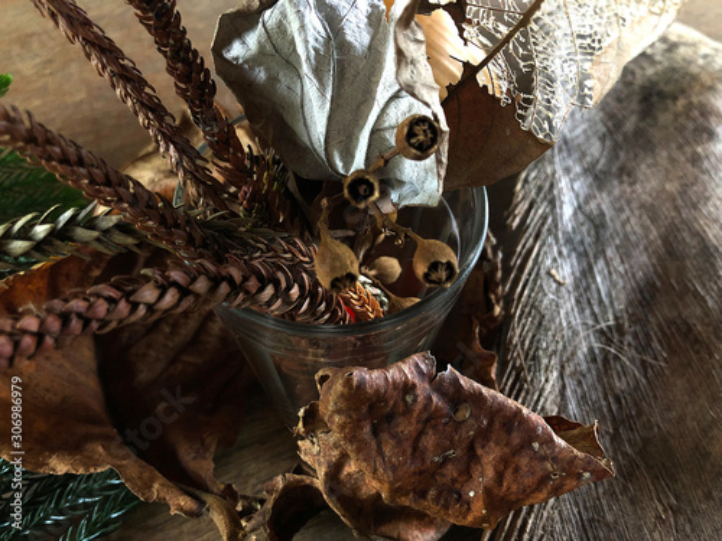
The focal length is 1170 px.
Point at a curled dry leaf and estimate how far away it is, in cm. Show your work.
Position in the image: (441, 443)
Opposite edges: (302, 420), (611, 475)
Size in the image = sqrt((611 - 302)^2 + (475 - 420)^2) = 314 px
Physical size ≈ 9.1 cm
Distance = focal length * physical size / size in the image = 1170 * 9.1 / 314 = 33.9 cm
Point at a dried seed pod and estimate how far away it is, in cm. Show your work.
Position in the image: (335, 264)
Opposite edges: (325, 232), (344, 289)
Size in the image = sqrt((344 - 325)^2 + (289 - 232)^2) = 60 px
Physical size ≈ 1.4 cm
Distance = focal length * physical size / size in the image = 1170 * 1.4 / 60 = 27.3 cm
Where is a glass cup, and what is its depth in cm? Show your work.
Position in the image: (373, 338)
Opposite edges: (263, 384), (485, 228)
Size in the image = sqrt((485 - 263)^2 + (384 - 228)^2) = 271 px
Physical size ≈ 8.5 cm
Distance = focal length * physical size / size in the image = 1170 * 8.5 / 271 = 36.7 cm
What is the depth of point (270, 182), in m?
0.333
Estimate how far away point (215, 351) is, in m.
0.425
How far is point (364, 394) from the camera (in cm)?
31.3
